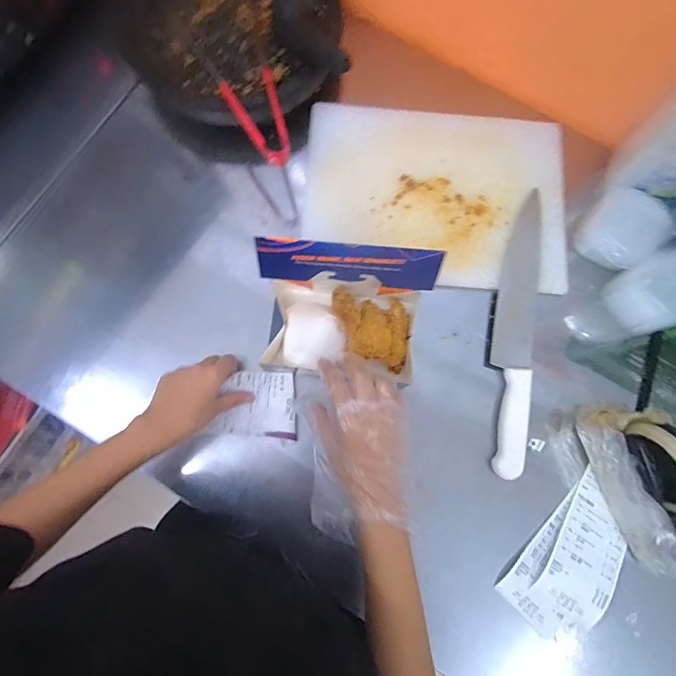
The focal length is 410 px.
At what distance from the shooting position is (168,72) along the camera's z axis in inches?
21.08

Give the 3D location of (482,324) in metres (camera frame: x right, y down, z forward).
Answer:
(0.183, -0.017, 0.516)

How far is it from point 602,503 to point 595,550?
0.053m

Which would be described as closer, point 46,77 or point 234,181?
point 46,77

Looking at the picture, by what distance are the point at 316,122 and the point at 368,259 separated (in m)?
0.297

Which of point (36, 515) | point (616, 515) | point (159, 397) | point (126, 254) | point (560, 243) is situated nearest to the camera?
point (36, 515)

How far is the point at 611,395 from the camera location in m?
0.710

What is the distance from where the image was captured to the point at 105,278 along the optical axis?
1122mm

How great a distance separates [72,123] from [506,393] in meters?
0.803

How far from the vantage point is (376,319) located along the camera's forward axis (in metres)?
0.470

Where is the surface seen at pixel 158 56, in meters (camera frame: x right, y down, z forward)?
(-0.240, -0.375, 0.542)

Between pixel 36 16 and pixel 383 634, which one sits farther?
pixel 36 16

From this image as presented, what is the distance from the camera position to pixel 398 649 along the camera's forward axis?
0.345 metres

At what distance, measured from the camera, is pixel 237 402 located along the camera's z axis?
48.1 centimetres

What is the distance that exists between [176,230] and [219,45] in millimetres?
688

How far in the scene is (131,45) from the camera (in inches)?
22.08

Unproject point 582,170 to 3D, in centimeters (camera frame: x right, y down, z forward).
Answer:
(36.1, -24.7, 59.9)

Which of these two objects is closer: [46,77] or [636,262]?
[636,262]

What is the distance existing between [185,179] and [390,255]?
93.3 centimetres

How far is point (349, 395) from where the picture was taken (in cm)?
38.2

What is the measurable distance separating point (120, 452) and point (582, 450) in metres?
0.513

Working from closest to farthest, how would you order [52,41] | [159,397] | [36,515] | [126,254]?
[36,515] < [159,397] < [52,41] < [126,254]

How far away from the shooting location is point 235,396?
1.577 feet
